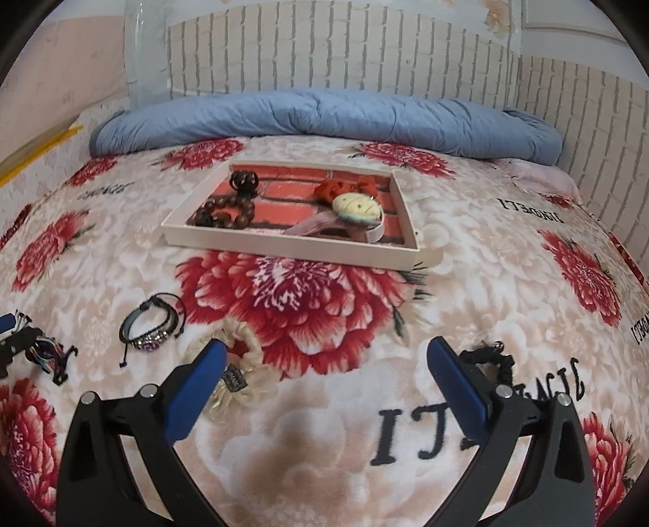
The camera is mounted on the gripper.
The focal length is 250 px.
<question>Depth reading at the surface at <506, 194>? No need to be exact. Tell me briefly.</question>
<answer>I'd say 528 mm.</answer>
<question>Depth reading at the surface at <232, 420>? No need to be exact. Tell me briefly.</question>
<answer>I'd say 156 mm.</answer>
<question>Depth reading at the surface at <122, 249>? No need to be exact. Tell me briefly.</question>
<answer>I'd say 285 mm.</answer>
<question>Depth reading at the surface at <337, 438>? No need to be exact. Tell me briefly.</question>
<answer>I'd say 154 mm.</answer>
